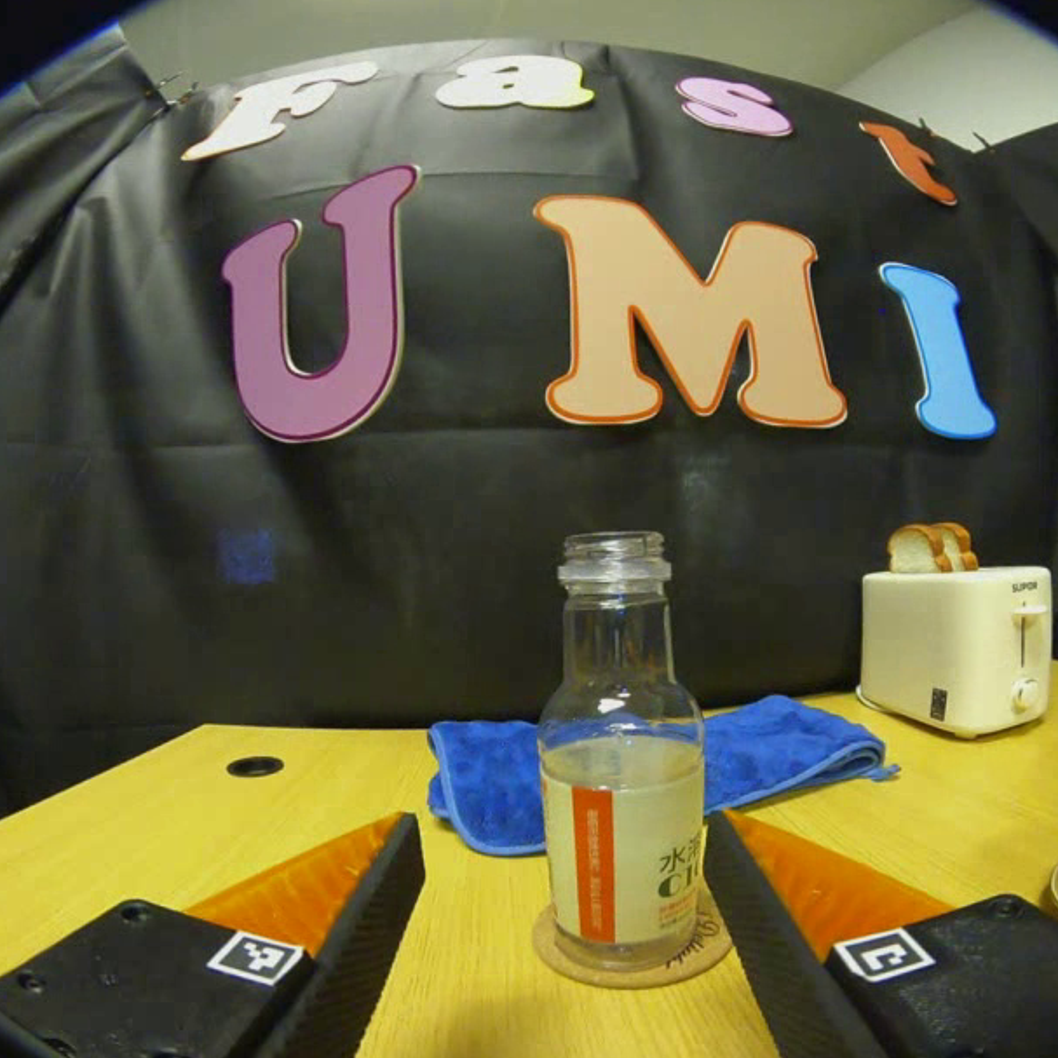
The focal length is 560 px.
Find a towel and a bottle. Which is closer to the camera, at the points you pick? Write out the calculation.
Towel: pixel (785, 746), depth ~ 34.7 cm
Bottle: pixel (623, 720), depth ~ 16.0 cm
Comparison: 16.0 < 34.7
Closer to the camera: bottle
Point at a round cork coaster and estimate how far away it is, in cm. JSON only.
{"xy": [708, 947], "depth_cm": 17.2}
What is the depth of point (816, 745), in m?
0.34
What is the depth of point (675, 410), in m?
0.53
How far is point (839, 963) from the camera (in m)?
0.06
